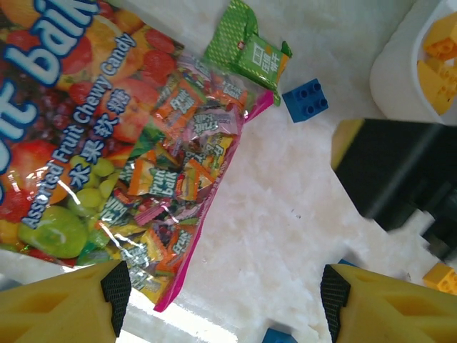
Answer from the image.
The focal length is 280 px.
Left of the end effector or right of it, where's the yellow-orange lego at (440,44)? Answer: Easy: right.
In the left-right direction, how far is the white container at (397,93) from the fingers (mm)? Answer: About 166 mm right.
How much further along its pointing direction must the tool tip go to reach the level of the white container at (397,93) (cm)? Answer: 21 cm.
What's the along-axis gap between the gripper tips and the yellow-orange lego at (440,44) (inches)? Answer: Around 11 in to go.
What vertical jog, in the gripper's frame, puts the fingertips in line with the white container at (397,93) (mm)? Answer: Move the gripper 24 mm up.
